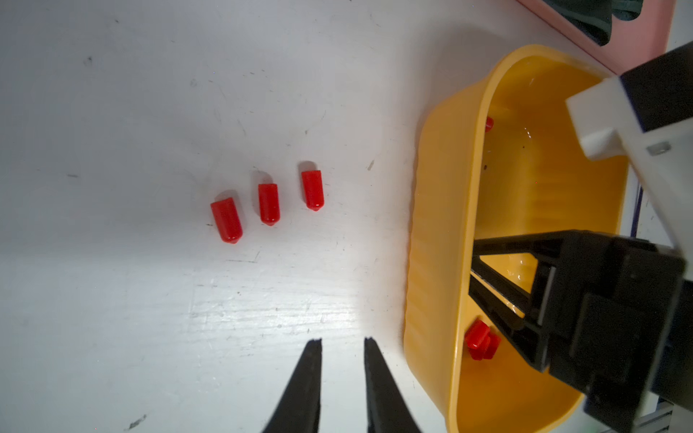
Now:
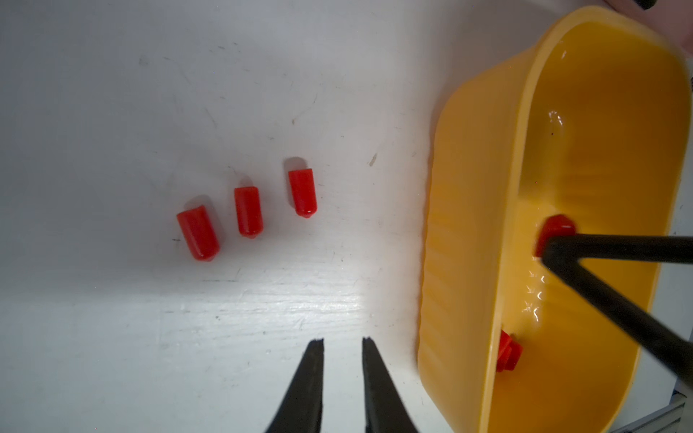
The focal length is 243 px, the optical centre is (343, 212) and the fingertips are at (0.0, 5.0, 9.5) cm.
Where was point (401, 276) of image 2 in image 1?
[394, 267]
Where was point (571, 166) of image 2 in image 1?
[540, 175]
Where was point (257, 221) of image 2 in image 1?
[275, 212]
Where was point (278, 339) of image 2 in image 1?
[288, 316]
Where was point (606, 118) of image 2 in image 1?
[567, 134]
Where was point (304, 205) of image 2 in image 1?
[314, 201]
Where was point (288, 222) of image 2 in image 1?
[300, 214]
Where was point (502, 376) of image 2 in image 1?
[480, 365]
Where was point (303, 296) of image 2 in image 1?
[310, 279]
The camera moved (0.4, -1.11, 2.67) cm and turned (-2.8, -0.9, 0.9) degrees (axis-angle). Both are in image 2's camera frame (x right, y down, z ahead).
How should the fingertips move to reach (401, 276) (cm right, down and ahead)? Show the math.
Same point in image 1: (394, 267)
Lens distortion: small
Without the rotation = (394, 267) rotated by (2.8, 0.9, -0.9) degrees = (398, 254)
Shift in y = 254 - 276 = -22 px
Pixels from centre = 254 - 212 = 42 px
Depth = (focal length * move down - pixels from centre * move ahead) / shift = (243 * (-1.11) - 42 * 2.67) / (-22) = (-269.73 - 112.14) / (-22) = -381.87 / (-22) = 17.4 cm
Right of the camera: about 4.2 cm
Down from the camera: about 4.3 cm
From the fingertips = (right, down, depth) - fingertips = (4.2, 4.3, 17.4) - (0.0, 5.0, 9.5) = (4.2, -0.7, 7.9) cm
Between the fingers? no
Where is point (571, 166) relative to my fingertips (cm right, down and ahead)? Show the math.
Same point in image 1: (540, 175)
Lens distortion: small
Without the rotation = (540, 175) rotated by (2.8, 0.9, -0.9) degrees = (548, 159)
Shift in x = 548 - 571 = -23 px
Pixels from centre = 548 - 343 = 205 px
Depth = (focal length * move right - pixels from centre * move ahead) / shift = (243 * 0.4 - 205 * 2.67) / (-23) = (97.2 - 547.35) / (-23) = -450.15 / (-23) = 19.6 cm
Right of the camera: about 18.5 cm
Down from the camera: about -3.5 cm
From the fingertips = (right, down, depth) - fingertips = (18.5, -3.5, 19.6) - (0.0, 5.0, 9.5) = (18.5, -8.5, 10.1) cm
Between the fingers? no
